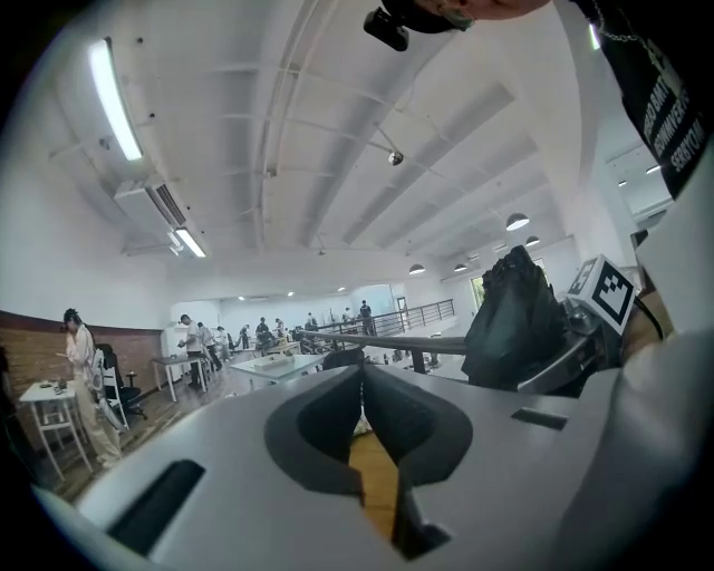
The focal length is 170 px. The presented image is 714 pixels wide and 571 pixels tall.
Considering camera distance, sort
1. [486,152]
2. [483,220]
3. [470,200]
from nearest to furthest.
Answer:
[486,152] < [470,200] < [483,220]

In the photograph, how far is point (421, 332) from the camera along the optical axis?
5589mm

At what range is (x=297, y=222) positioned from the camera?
11.303ft

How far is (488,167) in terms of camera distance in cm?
238.9

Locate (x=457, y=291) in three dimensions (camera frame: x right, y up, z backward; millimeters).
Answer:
(3712, -257, -5735)

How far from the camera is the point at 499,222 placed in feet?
13.617

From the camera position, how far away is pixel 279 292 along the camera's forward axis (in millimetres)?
3878

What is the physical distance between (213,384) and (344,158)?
16.431 ft

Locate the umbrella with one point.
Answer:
[514,318]

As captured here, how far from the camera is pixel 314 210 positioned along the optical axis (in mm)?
3213

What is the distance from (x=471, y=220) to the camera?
13.301 feet

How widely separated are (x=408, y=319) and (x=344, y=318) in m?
2.225

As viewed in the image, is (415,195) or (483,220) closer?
(415,195)

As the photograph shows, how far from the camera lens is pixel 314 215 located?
3389mm

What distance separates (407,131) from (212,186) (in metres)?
2.856

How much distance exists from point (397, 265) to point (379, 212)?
2.047 meters

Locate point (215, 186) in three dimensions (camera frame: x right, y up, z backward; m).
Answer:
(-2.052, 1.417, -1.790)

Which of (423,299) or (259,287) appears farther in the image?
(423,299)
